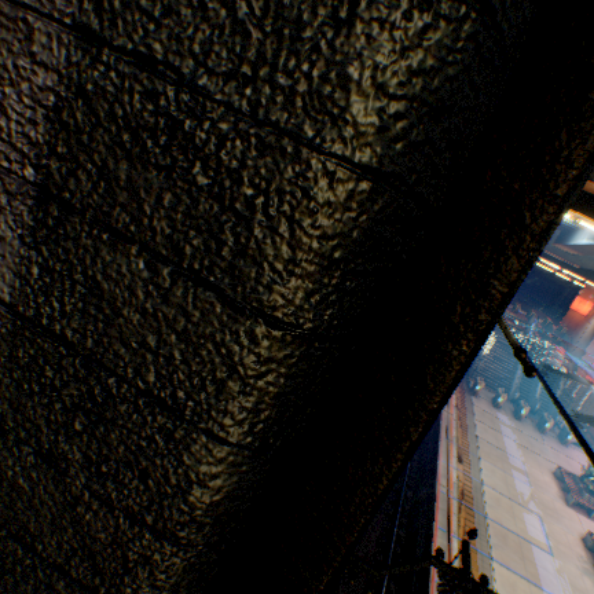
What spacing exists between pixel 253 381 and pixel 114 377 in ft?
1.45

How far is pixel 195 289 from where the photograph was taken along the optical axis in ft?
3.89

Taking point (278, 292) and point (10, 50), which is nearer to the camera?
point (278, 292)

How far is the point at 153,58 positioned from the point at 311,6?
40 cm

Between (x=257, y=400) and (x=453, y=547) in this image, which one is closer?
(x=257, y=400)

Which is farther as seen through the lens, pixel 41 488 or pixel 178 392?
pixel 41 488

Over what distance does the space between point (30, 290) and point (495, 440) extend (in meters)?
31.5

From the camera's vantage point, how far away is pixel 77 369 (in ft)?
4.44

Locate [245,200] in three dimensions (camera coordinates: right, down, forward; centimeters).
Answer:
(-12, -23, 111)

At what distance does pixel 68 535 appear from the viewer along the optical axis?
146cm

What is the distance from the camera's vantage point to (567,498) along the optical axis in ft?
76.9

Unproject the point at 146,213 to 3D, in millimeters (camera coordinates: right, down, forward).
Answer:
(-391, -209, 1209)

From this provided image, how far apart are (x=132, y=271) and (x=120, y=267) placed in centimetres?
4

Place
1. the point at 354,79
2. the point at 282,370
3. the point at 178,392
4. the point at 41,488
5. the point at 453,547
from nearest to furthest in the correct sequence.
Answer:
the point at 354,79 → the point at 282,370 → the point at 178,392 → the point at 41,488 → the point at 453,547

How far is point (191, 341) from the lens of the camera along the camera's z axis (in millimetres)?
1210

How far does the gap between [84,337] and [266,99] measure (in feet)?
2.75

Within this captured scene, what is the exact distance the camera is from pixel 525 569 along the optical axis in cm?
1618

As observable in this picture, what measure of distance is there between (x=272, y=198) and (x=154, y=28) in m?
0.49

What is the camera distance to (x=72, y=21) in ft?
3.98

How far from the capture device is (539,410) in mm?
38822

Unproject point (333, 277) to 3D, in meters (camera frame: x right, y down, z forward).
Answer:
(0.09, -0.04, 1.10)

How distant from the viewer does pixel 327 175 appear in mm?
1041

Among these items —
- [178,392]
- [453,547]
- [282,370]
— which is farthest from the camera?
[453,547]
